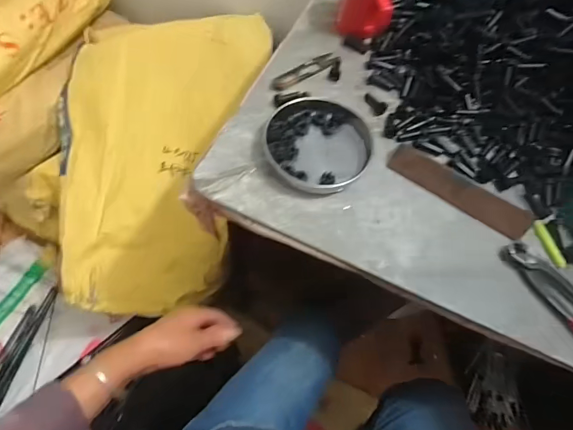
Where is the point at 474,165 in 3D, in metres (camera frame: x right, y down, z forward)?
(0.252, -0.065, 0.556)

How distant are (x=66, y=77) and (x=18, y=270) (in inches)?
25.78

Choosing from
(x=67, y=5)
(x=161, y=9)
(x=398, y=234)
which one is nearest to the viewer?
(x=398, y=234)

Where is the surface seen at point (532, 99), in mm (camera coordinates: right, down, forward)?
(352, -164, 604)

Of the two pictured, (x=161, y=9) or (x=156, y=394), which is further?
(x=161, y=9)

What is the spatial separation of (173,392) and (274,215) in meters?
0.655

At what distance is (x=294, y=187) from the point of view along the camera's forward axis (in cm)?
51.4

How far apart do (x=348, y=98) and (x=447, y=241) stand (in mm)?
246

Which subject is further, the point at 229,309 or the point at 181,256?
the point at 229,309

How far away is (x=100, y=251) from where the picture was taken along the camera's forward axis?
918 millimetres

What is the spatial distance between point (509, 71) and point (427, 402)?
0.513 meters

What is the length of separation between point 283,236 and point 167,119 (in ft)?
2.020

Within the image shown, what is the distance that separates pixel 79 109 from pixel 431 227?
0.860 meters

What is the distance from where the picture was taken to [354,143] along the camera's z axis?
22.09 inches

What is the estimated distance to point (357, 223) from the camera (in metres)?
0.505

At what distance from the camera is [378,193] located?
1.697ft

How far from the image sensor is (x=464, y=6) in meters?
0.658

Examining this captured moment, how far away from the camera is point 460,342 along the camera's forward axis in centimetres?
124.8

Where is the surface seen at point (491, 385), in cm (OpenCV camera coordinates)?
(61.4, 51.8, 121.0)

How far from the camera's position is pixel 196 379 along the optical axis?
0.945 m

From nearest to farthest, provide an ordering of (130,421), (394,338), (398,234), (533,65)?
(398,234) < (533,65) < (130,421) < (394,338)

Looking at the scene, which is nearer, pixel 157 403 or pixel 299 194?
pixel 299 194

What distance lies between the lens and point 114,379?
384mm
